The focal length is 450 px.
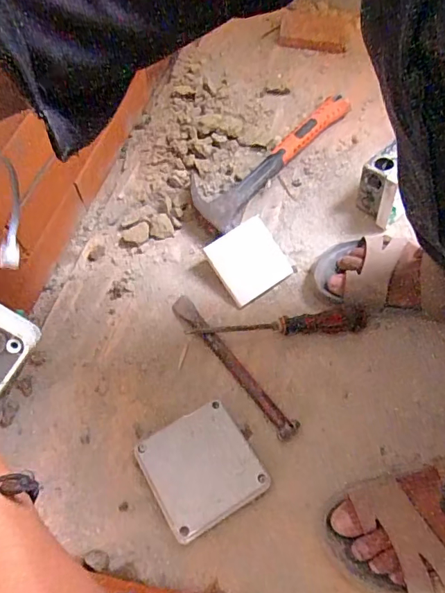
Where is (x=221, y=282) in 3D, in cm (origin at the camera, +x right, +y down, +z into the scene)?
(-0.1, -1.8, 57.1)

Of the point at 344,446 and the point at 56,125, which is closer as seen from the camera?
the point at 56,125

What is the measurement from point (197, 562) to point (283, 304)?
11.95 inches

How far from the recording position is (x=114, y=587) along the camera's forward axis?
1.371 feet

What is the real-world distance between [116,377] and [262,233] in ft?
0.84

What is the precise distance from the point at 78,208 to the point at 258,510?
0.44 metres

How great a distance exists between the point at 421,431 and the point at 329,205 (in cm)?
31.7

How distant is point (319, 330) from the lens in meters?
0.54

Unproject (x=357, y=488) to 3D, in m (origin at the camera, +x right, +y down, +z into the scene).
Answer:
(0.139, 0.198, 0.463)

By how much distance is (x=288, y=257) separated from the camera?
0.59 metres

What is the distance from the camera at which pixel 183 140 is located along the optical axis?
64.9 cm

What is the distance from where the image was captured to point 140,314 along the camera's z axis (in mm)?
552

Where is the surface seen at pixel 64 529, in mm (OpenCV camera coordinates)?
(-160, 235, 453)

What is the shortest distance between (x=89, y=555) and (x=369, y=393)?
0.34m

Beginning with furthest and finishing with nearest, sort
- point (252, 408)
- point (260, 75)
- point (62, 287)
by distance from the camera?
point (260, 75) > point (62, 287) > point (252, 408)

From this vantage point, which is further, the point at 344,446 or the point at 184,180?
the point at 184,180

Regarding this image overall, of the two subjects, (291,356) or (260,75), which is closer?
(291,356)

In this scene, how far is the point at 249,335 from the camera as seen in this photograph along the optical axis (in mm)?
531

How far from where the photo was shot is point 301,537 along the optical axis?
0.46 meters

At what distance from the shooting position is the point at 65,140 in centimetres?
25.9

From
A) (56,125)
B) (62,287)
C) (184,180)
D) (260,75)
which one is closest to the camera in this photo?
(56,125)

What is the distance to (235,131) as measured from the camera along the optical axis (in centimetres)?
66.9

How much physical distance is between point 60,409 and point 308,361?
11.42 inches
